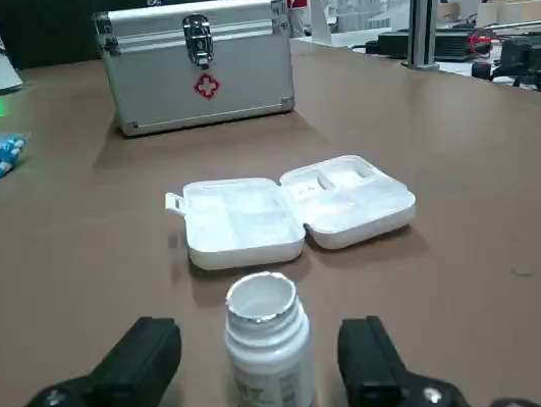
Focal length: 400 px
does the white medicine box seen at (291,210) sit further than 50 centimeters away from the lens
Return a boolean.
false
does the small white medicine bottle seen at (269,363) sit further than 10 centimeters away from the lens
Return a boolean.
true
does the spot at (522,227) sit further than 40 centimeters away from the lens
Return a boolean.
false
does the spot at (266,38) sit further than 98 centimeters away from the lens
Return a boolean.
false
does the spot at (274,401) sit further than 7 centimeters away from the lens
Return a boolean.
true
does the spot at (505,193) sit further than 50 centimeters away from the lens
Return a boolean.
false
